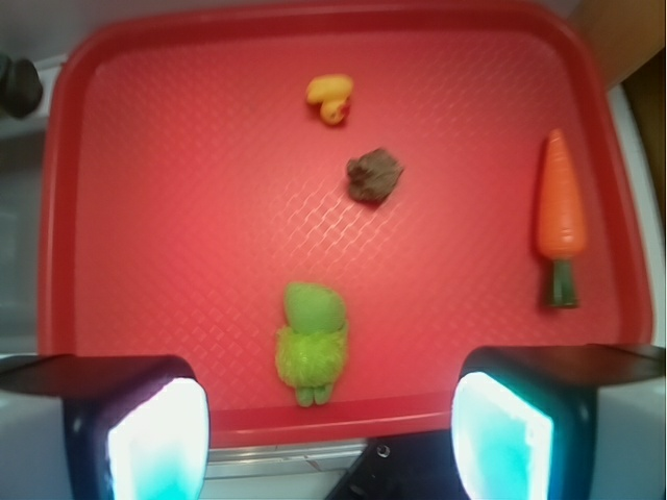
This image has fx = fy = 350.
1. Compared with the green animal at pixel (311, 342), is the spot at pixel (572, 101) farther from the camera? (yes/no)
Yes.
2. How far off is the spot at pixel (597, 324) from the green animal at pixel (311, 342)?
20.4 centimetres.
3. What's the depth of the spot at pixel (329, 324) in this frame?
19.6 centimetres.
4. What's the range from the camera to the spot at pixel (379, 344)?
22.5 centimetres.
